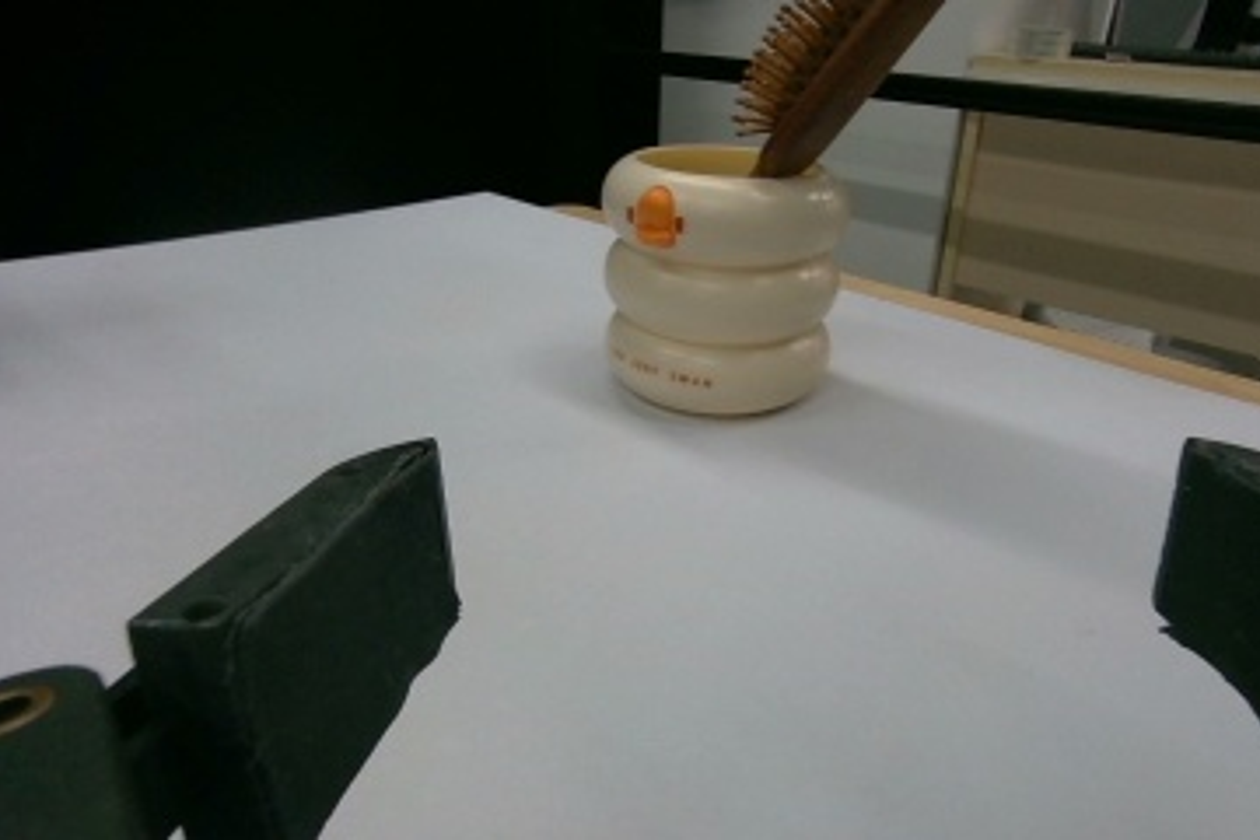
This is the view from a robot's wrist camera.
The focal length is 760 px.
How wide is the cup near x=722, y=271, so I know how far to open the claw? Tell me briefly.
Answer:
Maybe 9.8 cm.
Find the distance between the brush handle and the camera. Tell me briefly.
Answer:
The brush handle sits about 26.2 cm away.
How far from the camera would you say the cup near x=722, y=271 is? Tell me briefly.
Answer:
30.0 cm.
